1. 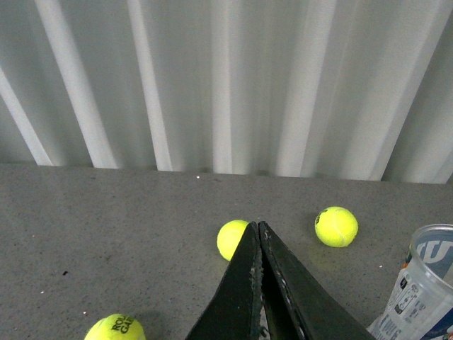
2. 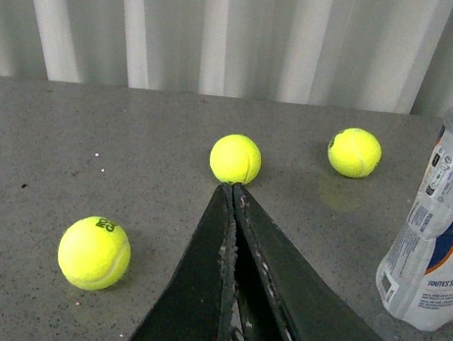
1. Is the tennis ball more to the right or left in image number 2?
Left.
